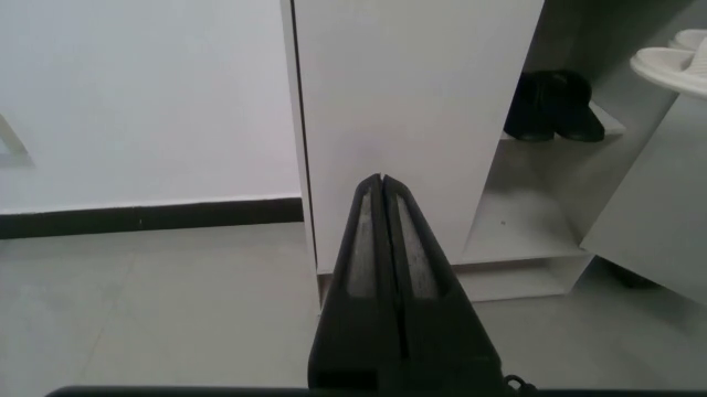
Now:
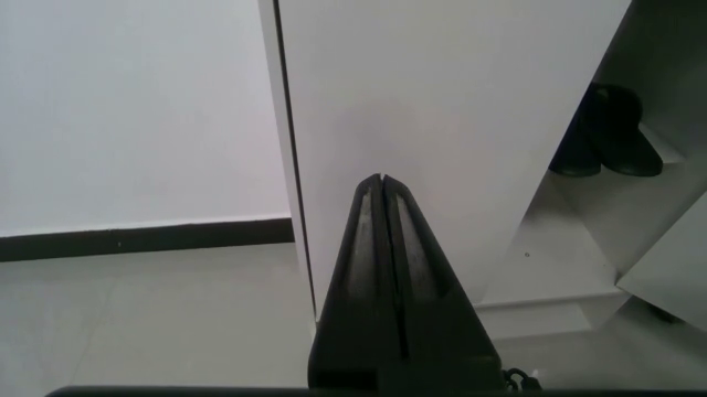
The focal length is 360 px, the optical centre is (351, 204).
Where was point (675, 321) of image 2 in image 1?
[637, 285]
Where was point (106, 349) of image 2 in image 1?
[130, 309]
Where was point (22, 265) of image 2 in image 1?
[52, 241]
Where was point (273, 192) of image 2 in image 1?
[279, 172]
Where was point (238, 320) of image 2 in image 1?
[248, 285]
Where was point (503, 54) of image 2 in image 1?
[458, 30]
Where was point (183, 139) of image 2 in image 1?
[203, 122]
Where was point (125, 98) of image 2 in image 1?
[155, 85]
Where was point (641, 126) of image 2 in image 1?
[590, 104]
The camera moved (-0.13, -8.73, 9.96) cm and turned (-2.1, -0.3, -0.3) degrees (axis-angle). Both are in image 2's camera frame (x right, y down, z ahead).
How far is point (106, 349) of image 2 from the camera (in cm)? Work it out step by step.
Match in image 1: (130, 309)
Lens distortion: small
Corrected for the turn = (130, 309) rotated by (2.1, 0.3, 0.3) degrees = (134, 293)
Parallax in y = 293 - 349 = -56 px
Pixels from centre = 293 - 204 = 89 px
Depth = (focal length * move down - pixels from centre * move ahead) / parallax = (360 * (-8.73) - 89 * 9.96) / (-56) = (-3142.8 - 886.44) / (-56) = -4029.24 / (-56) = 72.0 cm
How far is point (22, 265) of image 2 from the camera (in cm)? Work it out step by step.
Match in image 1: (52, 241)
Lens distortion: small
Corrected for the turn = (52, 241) rotated by (2.1, 0.3, 0.3) degrees = (56, 226)
Parallax in y = 226 - 265 = -39 px
Pixels from centre = 226 - 204 = 22 px
Depth = (focal length * move down - pixels from centre * move ahead) / parallax = (360 * (-8.73) - 22 * 9.96) / (-39) = (-3142.8 - 219.12) / (-39) = -3361.92 / (-39) = 86.2 cm
